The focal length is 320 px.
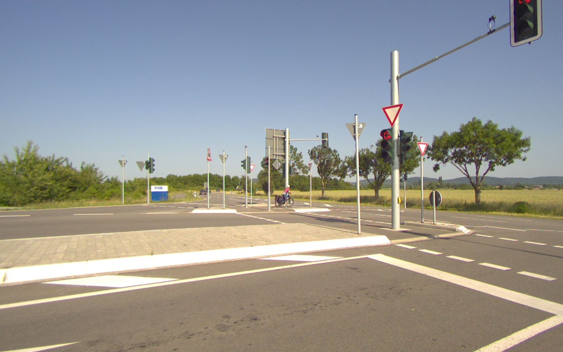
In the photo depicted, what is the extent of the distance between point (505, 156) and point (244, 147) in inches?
1155

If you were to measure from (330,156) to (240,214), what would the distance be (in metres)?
43.3

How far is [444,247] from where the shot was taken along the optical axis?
7.66 metres

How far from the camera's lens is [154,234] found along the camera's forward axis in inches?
303

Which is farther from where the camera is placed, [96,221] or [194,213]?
[194,213]

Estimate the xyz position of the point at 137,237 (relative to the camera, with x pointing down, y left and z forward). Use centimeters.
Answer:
(135, 332, 721)

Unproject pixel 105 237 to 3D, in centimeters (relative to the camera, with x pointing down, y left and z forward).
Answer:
(131, 391, 694)

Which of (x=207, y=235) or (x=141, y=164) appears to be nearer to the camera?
(x=207, y=235)

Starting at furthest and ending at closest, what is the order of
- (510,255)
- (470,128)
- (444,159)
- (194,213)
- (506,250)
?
(444,159)
(470,128)
(194,213)
(506,250)
(510,255)

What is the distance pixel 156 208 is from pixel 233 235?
10.4m

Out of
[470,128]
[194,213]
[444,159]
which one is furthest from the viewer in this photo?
[444,159]

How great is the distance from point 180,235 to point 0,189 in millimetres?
27959

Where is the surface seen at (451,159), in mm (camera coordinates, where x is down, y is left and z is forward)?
(-1958, -20761, 38801)

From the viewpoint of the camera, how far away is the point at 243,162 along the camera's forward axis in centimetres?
2232

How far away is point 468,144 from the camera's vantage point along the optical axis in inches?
1285

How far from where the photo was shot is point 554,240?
8.95 meters

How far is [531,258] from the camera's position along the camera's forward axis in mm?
6598

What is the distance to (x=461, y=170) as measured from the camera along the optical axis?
3460 centimetres

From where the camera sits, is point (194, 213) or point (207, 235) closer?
point (207, 235)

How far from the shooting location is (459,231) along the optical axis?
33.8 feet

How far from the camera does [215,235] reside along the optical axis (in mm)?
7672

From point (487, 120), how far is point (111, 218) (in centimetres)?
3474

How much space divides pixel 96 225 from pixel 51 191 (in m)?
25.4
